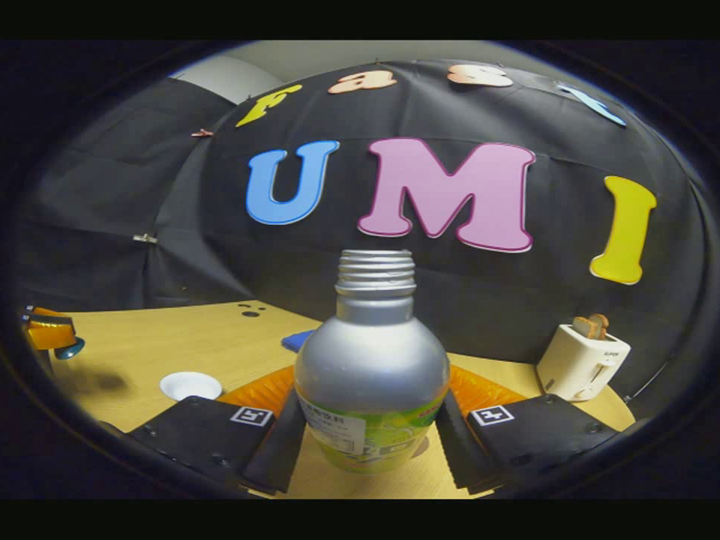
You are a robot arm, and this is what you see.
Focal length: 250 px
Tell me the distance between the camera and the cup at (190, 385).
26.0 centimetres

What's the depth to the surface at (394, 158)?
51.4 centimetres

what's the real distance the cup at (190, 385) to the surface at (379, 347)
35.2 centimetres

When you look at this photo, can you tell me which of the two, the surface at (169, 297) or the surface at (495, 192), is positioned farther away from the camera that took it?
the surface at (169, 297)

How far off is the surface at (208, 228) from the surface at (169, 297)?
36.2 centimetres

